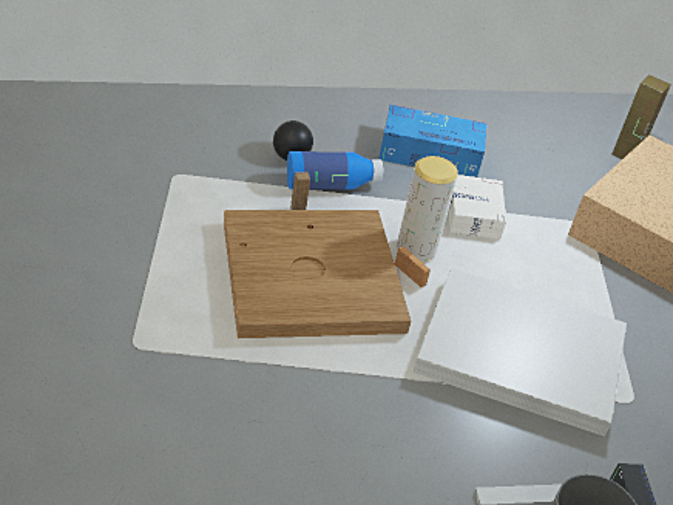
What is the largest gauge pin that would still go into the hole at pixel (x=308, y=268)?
4.2 centimeters
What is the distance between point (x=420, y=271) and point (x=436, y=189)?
10.5 centimeters
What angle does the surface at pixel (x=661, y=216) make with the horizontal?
0°
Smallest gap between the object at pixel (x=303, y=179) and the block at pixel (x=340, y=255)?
1.5 centimeters
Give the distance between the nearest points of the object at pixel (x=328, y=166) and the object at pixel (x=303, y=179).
2.1 centimeters
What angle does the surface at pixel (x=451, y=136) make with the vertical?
88°
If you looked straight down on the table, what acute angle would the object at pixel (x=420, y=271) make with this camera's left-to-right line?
50°
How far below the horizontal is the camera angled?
41°
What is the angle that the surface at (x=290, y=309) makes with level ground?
0°
